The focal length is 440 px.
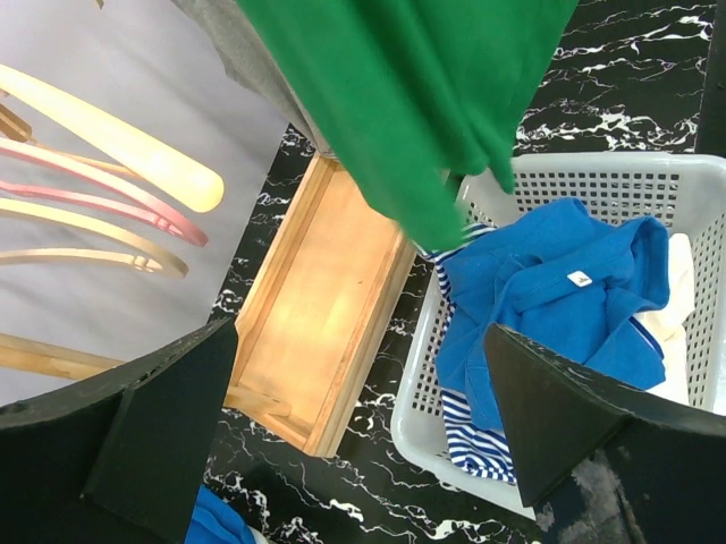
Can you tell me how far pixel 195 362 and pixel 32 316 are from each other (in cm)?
62.5

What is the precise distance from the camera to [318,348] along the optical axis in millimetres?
664

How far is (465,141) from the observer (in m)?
0.27

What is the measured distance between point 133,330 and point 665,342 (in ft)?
2.36

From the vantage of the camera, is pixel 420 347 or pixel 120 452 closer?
pixel 120 452

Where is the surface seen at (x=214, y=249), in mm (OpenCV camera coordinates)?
(-279, -49, 823)

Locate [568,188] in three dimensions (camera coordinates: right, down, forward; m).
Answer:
(0.226, -0.097, 0.486)

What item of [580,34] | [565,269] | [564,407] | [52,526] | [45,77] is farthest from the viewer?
[580,34]

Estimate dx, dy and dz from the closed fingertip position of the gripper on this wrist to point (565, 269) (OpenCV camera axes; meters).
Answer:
(0.165, -0.025, 0.209)

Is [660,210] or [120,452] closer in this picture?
[120,452]

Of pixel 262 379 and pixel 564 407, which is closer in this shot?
pixel 564 407

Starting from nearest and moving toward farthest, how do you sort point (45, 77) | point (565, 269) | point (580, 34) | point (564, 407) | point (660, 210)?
point (564, 407) → point (565, 269) → point (660, 210) → point (45, 77) → point (580, 34)

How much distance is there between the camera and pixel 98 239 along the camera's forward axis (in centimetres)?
64.7

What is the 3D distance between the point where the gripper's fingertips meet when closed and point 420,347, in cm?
33.4

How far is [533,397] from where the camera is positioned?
0.356 ft

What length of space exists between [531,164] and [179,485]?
1.558ft

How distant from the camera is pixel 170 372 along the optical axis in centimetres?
10.0

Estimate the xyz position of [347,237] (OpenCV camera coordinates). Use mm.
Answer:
(-27, -63, 715)

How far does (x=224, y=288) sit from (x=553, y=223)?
605 millimetres

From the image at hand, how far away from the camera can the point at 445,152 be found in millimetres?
274

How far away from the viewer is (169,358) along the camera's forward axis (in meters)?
0.10

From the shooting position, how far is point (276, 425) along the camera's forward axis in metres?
0.59

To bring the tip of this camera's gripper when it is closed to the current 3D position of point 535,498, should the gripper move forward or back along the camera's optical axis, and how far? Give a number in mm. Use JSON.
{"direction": "back", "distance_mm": 42}

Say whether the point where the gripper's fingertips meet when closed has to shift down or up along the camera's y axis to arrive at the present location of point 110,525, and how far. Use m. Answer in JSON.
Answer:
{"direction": "down", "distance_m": 0.026}

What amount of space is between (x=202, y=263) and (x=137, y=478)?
762 millimetres

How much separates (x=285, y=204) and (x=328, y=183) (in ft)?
0.35

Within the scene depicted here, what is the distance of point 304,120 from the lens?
667mm
